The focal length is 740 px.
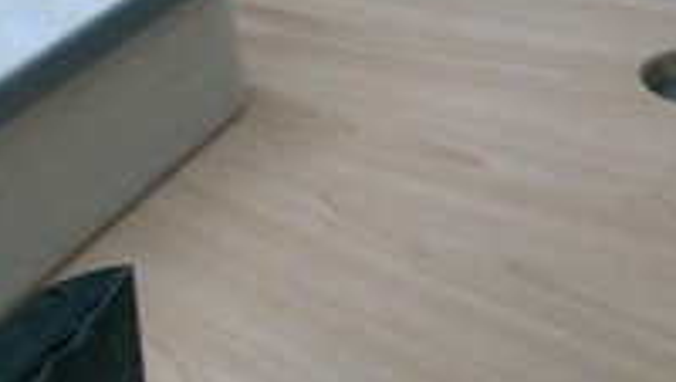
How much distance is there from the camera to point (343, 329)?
269 millimetres

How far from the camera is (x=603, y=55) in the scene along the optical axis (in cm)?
38.1

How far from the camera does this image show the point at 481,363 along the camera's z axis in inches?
9.68

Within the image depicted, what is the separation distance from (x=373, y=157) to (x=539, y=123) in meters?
0.080

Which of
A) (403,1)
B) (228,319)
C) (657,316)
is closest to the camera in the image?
(657,316)

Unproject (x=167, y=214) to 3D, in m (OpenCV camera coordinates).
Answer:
(-0.076, 0.011, 0.336)

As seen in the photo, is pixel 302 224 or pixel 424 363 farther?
pixel 302 224

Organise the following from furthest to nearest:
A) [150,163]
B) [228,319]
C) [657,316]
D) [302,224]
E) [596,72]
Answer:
[596,72], [150,163], [302,224], [228,319], [657,316]

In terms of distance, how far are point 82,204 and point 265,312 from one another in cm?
9.6

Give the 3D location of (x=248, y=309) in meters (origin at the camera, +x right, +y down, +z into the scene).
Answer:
(-0.034, 0.046, 0.284)

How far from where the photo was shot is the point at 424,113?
1.205 ft

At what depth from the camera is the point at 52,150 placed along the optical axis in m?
0.294

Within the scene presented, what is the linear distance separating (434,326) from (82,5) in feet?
0.807

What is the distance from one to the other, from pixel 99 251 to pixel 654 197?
0.236m

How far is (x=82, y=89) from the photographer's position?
0.297m

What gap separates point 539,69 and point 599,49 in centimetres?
3.7

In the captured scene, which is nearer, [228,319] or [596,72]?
[228,319]

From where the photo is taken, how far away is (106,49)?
0.982 ft

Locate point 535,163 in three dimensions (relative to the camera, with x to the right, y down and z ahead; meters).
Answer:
(0.088, -0.012, 0.323)

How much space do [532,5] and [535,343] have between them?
251 mm

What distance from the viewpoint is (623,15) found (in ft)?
1.345

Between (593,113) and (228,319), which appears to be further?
(593,113)

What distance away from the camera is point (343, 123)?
372mm
